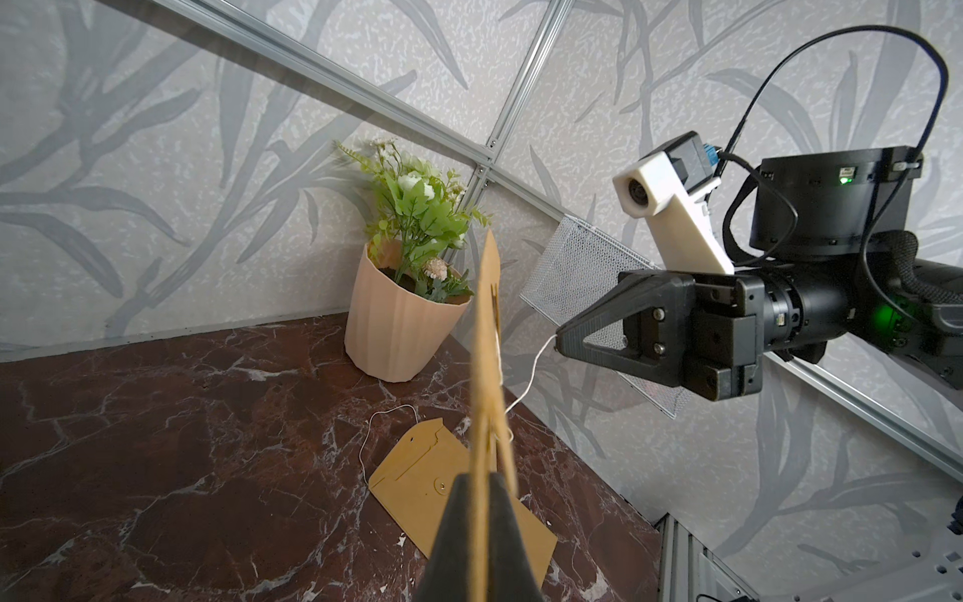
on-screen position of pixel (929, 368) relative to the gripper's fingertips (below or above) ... Above.
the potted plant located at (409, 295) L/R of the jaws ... Left.
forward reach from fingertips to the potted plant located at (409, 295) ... 39 centimetres.
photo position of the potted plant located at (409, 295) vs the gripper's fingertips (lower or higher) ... Higher.
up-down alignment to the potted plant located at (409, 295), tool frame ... Down by 13 centimetres.
